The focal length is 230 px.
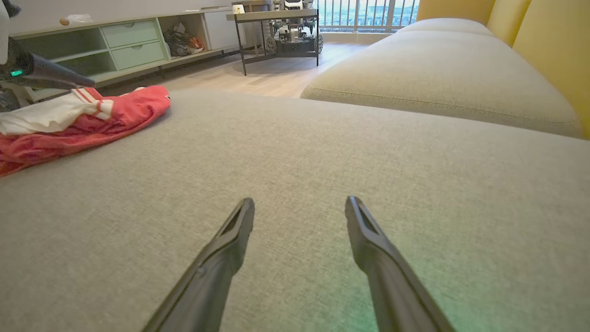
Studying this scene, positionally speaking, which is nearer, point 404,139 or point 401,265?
point 401,265

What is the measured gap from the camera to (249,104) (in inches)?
13.06

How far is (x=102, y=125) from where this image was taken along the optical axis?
263 mm

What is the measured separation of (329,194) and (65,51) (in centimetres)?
239.4

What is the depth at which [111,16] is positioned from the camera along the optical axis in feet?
6.211

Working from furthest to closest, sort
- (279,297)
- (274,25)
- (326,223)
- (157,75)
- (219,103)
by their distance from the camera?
(274,25), (157,75), (219,103), (326,223), (279,297)

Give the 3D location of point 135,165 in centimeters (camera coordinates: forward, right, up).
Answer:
(20.9, -14.6, 0.1)

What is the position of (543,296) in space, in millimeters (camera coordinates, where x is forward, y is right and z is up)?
(90, 111, -58)

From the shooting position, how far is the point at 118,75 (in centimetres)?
176.0

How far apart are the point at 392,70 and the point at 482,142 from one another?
1.289 feet

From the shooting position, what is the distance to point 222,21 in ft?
8.051

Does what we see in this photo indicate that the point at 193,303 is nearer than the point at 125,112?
Yes

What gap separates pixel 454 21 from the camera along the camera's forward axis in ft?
5.761

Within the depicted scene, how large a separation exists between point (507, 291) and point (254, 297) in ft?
0.379

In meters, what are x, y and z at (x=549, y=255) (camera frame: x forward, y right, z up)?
(0.106, 0.129, -0.045)

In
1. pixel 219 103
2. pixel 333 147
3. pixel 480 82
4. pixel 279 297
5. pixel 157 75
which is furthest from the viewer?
pixel 157 75

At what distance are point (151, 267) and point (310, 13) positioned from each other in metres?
2.382

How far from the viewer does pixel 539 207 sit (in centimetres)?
13.2

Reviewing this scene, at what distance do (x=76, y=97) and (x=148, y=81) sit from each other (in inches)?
90.32

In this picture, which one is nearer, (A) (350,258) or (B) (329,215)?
(A) (350,258)

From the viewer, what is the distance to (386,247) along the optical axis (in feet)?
0.242

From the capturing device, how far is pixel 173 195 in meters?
0.168

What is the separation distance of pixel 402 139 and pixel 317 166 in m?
0.091
